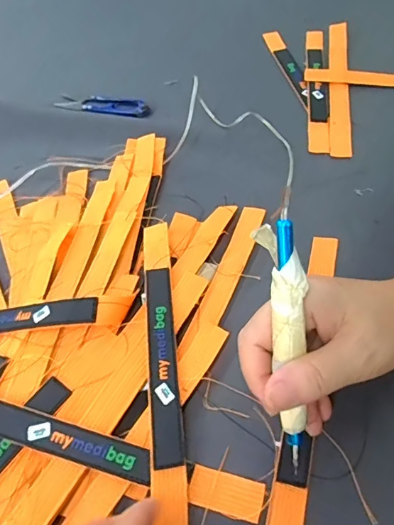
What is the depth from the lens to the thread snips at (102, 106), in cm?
48.0
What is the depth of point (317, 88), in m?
0.472
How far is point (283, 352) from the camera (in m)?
0.218
